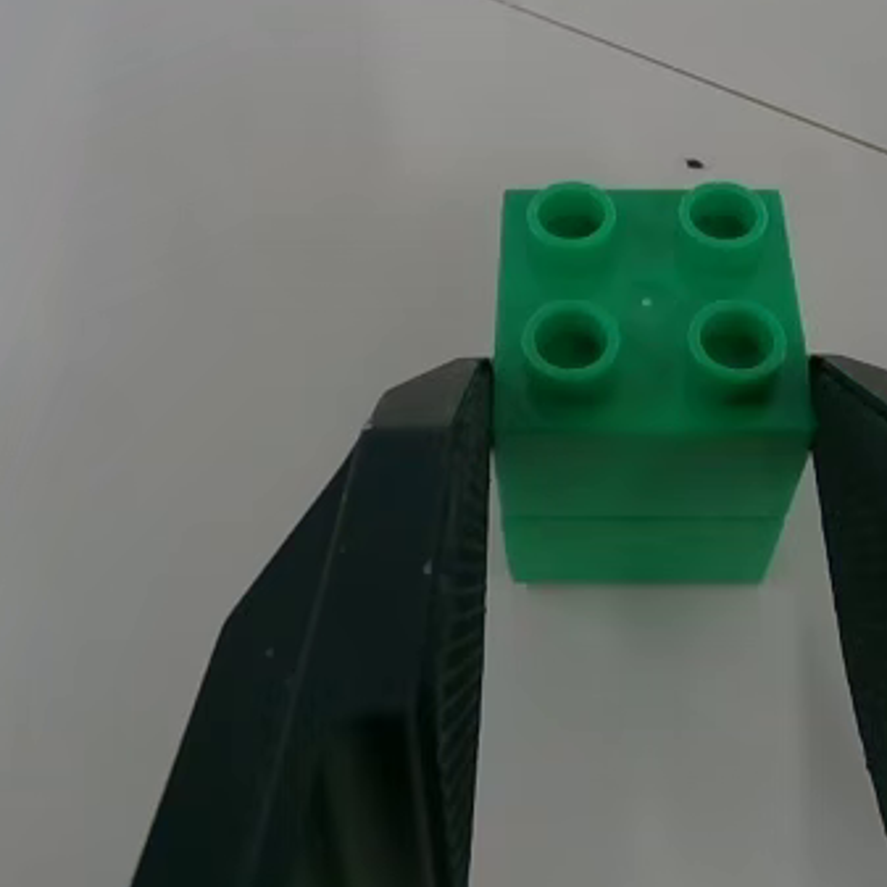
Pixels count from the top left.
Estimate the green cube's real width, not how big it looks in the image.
Approx. 29 mm
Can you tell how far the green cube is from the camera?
Approx. 99 mm
